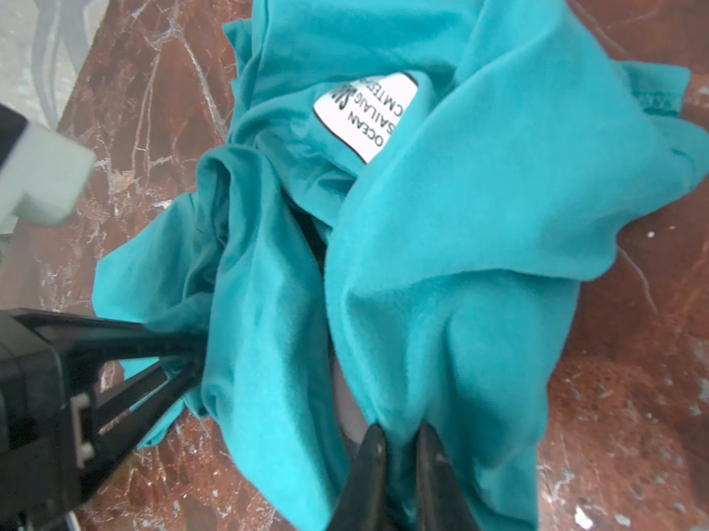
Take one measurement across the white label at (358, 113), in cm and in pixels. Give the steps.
Physical span ≈ 3.0 cm
Edges: (338, 137), (395, 73)
Span in the image = sqrt((395 - 338)^2 + (137 - 73)^2) = 86 px
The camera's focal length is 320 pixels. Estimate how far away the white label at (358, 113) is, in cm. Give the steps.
Depth = focal length * physical span / span in the image = 320 * 3.0 / 86 = 11.2 cm
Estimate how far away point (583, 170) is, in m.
0.083
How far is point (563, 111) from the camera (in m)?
0.086
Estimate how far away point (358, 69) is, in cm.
13.8
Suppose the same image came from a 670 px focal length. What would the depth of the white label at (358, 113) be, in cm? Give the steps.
Depth = focal length * physical span / span in the image = 670 * 3.0 / 86 = 23.4 cm
